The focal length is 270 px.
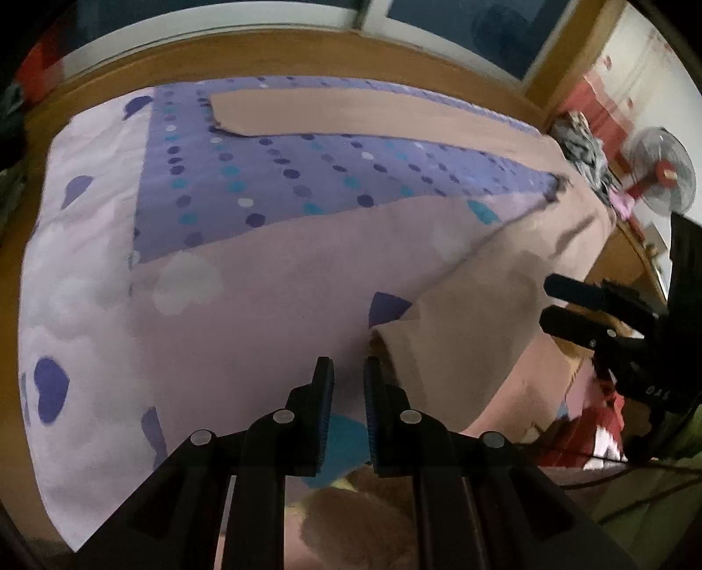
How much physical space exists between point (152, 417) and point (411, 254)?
19.1cm

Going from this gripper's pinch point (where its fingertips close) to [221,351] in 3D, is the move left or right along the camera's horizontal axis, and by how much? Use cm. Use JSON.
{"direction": "left", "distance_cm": 6.5}

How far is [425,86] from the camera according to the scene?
39.7 cm

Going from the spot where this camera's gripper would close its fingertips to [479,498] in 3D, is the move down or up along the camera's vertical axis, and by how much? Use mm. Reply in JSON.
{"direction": "down", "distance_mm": 21}

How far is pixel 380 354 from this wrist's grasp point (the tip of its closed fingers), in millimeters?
25

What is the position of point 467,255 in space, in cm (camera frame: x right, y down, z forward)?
(9.7, -3.3, 20.4)

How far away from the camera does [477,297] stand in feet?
0.594

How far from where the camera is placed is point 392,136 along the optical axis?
0.268 meters

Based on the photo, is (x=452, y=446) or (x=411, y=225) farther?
(x=411, y=225)

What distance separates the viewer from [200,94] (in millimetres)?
221

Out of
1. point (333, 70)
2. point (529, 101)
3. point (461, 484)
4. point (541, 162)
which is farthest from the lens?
point (529, 101)

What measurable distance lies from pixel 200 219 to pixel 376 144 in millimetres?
191

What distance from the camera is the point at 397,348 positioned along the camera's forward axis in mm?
144

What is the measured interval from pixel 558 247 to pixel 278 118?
1.192 ft

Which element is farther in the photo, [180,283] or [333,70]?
[333,70]

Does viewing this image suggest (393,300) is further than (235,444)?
Yes

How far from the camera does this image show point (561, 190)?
357 mm

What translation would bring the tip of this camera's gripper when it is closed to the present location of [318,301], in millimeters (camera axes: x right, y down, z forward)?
(-17, -32, 23)

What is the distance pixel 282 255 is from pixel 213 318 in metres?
0.057

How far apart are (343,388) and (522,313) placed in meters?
0.156

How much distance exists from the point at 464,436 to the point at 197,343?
128 millimetres

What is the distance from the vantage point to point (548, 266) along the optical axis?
0.764ft

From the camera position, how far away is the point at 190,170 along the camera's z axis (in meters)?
0.175

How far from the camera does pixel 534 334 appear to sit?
0.181 m

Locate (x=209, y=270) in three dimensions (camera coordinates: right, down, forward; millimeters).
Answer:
(-82, -15, 144)

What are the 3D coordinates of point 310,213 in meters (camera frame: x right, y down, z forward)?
(-0.027, -0.058, 0.183)

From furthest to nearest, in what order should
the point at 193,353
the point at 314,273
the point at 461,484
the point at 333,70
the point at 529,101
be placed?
the point at 529,101 > the point at 333,70 > the point at 314,273 > the point at 193,353 > the point at 461,484
